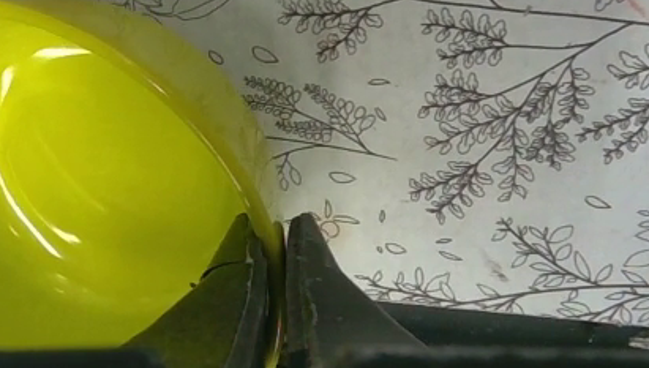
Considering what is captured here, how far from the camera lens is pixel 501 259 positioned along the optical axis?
0.175 meters

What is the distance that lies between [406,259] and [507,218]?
28mm

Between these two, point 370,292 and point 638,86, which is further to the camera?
point 370,292

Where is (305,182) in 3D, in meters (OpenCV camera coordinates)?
(-0.005, -0.001, 0.180)

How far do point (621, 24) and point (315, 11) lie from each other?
6.7cm

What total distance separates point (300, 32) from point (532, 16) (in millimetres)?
53

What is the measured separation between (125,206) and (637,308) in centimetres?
13.1

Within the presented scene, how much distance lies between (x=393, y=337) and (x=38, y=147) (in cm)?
12.7

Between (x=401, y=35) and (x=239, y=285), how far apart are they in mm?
82

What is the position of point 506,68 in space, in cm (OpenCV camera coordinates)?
(4.1, -2.6, 15.6)

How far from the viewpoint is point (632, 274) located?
16.8 centimetres

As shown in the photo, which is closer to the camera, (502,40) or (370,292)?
(502,40)

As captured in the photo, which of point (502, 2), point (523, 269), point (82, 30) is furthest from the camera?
point (523, 269)

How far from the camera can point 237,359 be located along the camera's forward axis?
7.4cm

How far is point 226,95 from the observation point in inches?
5.39

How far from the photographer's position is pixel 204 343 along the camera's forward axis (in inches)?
3.12

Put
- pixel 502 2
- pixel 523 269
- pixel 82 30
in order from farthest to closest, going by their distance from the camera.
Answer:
pixel 523 269, pixel 502 2, pixel 82 30

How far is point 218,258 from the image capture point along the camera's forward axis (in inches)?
4.50

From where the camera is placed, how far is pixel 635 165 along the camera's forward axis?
158 mm

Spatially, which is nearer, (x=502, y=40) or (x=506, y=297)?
(x=502, y=40)

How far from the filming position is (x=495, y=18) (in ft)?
0.499

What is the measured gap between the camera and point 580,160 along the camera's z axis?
16.0cm

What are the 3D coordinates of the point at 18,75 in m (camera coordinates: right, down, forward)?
(-0.076, -0.027, 0.163)
